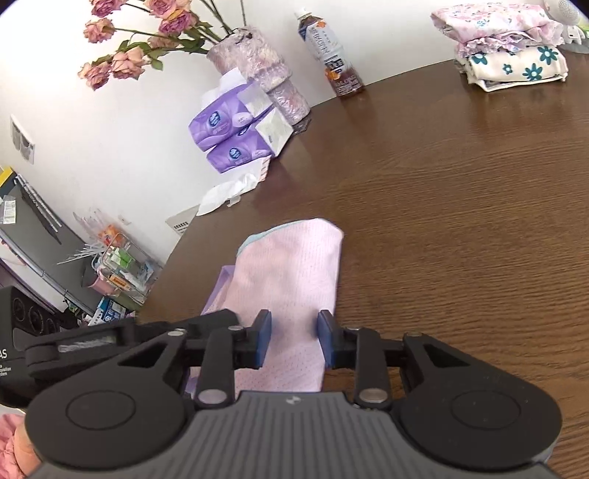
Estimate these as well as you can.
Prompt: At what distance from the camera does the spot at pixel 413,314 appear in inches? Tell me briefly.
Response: Roughly 6.3 inches from the viewpoint.

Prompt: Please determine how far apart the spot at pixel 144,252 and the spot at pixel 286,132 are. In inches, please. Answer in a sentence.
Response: It comes to 60.9 inches.

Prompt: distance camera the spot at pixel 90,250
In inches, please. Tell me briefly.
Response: Maybe 62.8 inches.

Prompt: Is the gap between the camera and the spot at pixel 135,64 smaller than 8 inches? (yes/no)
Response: No

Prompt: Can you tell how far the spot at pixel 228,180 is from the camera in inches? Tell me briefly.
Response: Looks like 19.2 inches.

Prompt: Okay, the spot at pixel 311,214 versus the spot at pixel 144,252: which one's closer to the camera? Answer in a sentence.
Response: The spot at pixel 311,214 is closest.

